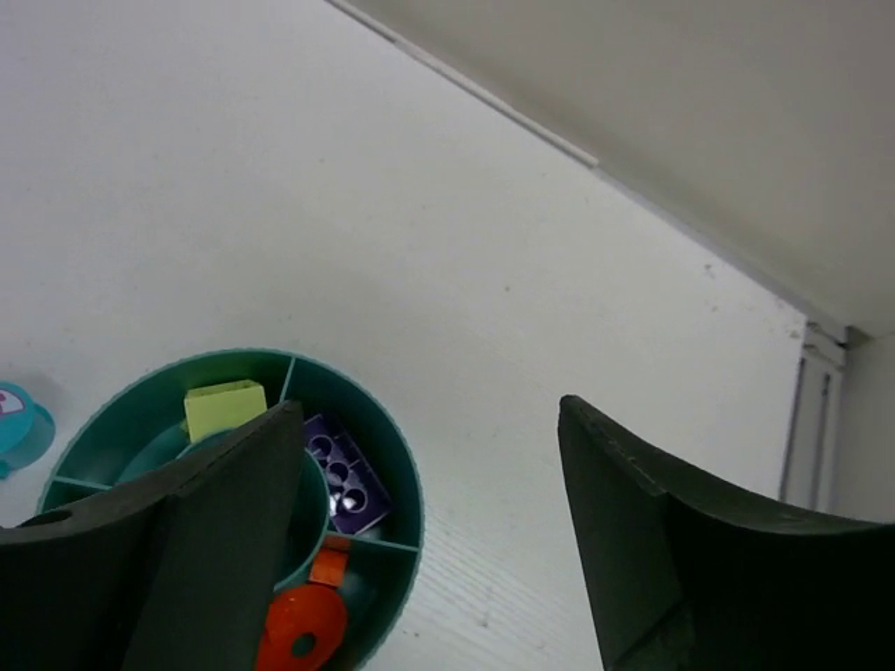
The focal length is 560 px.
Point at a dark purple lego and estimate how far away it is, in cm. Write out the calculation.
Location: (358, 496)
Endpoints: (307, 421), (370, 526)
Size in the image = sqrt((370 - 307)^2 + (526 - 421)^2) = 122 px
Physical size: about 6.2 cm
Distance from the camera = focal length * physical size / size in the image = 560 * 6.2 / 122 = 28.5 cm
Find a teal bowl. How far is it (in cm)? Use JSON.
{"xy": [134, 434], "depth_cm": 25.9}
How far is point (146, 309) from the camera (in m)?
0.338
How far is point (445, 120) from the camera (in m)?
0.488
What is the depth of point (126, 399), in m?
0.232
